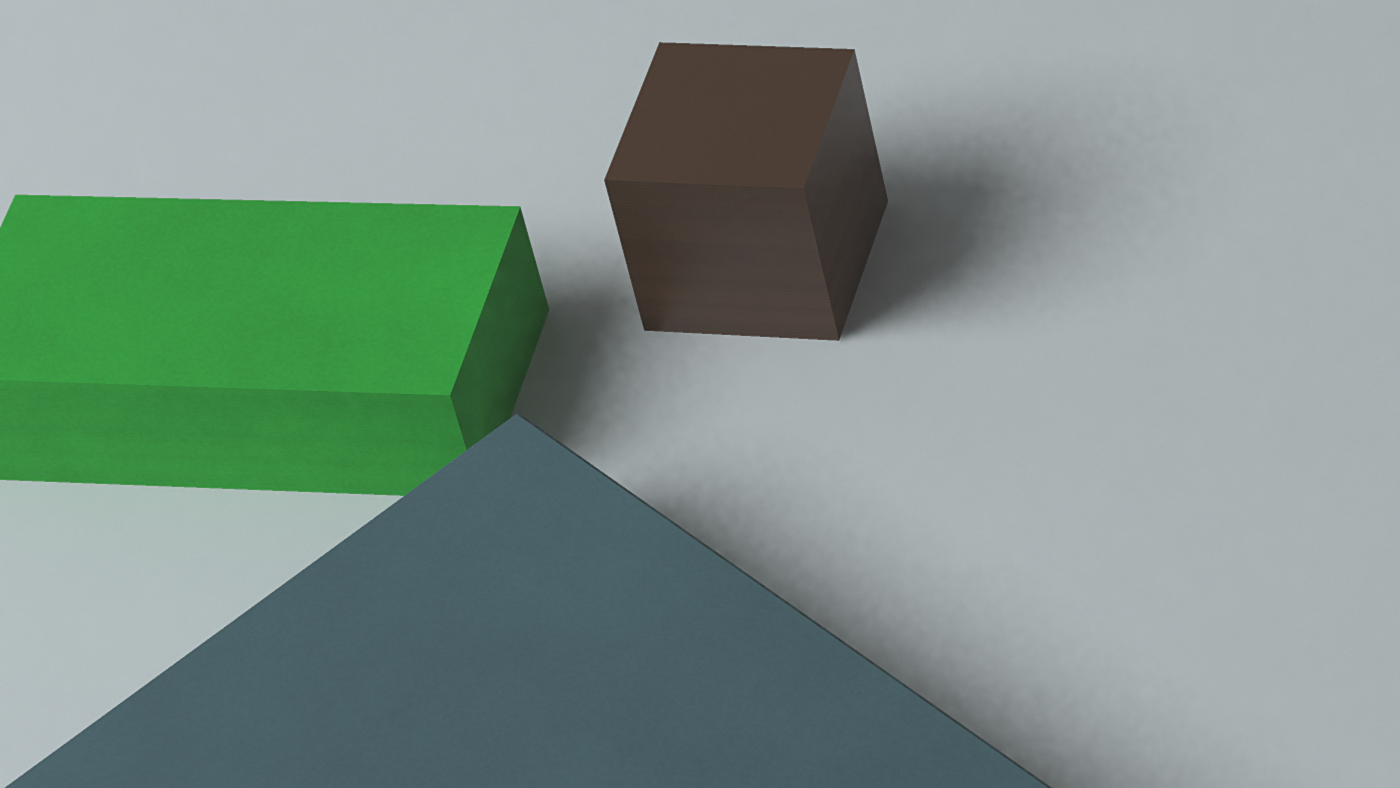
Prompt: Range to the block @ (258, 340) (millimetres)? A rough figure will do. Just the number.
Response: 893

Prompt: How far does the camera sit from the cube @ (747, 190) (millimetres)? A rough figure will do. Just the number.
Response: 883

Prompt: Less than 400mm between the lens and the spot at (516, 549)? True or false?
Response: false

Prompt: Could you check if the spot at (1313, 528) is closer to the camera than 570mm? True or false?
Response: false

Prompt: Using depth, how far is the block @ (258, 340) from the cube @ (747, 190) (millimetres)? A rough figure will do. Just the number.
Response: 81

